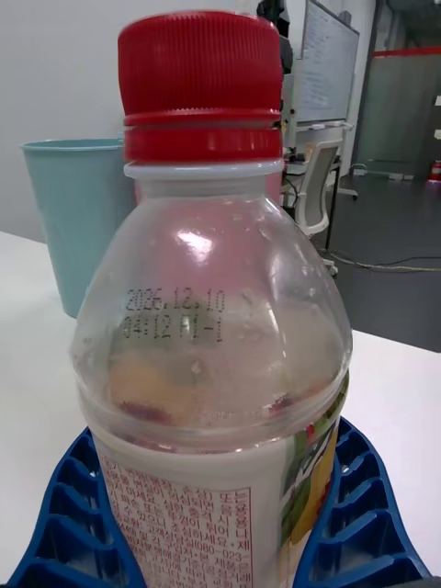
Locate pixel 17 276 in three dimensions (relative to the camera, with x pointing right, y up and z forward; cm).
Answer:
(-34.8, 3.7, 62.6)

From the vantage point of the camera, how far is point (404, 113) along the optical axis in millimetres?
5570

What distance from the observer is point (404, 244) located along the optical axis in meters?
3.146

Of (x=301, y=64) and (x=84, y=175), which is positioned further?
(x=301, y=64)

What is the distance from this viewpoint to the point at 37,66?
145.8 cm

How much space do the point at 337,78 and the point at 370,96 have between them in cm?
260.1

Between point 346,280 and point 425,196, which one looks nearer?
point 346,280

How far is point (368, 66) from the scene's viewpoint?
5.547 meters

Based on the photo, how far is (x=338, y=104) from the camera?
392.2cm

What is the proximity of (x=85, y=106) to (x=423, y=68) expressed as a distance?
564.7 centimetres

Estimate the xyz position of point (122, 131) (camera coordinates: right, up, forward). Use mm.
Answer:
(-503, 882, 1912)

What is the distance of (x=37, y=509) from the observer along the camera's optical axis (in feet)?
0.852

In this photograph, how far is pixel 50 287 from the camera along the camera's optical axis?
1.934ft

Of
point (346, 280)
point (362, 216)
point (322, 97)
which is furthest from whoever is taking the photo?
point (362, 216)

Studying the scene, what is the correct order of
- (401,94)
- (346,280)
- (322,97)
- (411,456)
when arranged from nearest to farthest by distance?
(411,456), (346,280), (322,97), (401,94)

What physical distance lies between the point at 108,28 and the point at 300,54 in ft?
5.894

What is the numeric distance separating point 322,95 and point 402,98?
2.995m

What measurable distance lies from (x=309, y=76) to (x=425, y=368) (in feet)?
11.031

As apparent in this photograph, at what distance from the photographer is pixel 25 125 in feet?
4.844

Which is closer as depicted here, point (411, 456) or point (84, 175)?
point (411, 456)

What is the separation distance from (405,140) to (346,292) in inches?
184.73

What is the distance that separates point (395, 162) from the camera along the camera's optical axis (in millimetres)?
5889

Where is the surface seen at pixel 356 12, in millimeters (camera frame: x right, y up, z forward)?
(1786, 3637, 4547)
